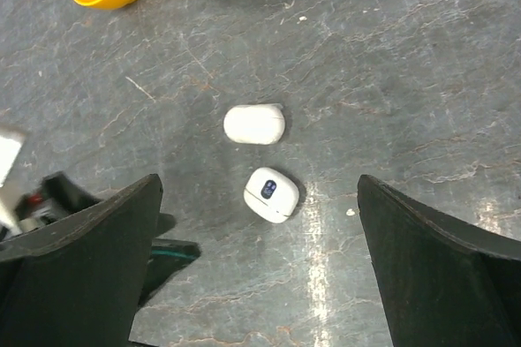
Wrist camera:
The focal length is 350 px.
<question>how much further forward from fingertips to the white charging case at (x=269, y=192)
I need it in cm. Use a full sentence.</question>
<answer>The white charging case at (x=269, y=192) lies ahead of the gripper tips, along the gripper axis, by 9.1 centimetres.</answer>
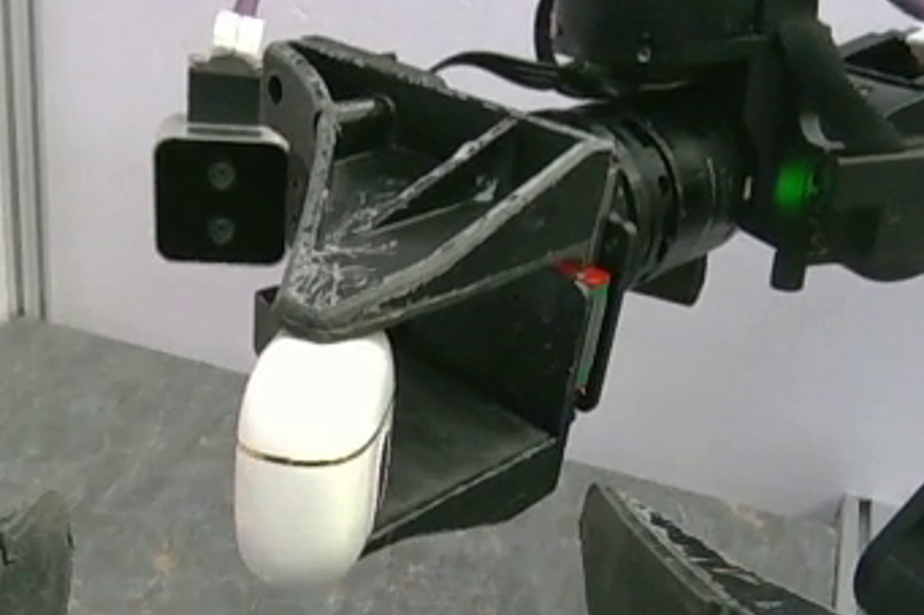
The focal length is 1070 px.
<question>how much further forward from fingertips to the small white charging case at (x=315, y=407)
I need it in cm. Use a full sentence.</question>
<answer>The small white charging case at (x=315, y=407) lies ahead of the gripper tips, along the gripper axis, by 2.6 centimetres.</answer>
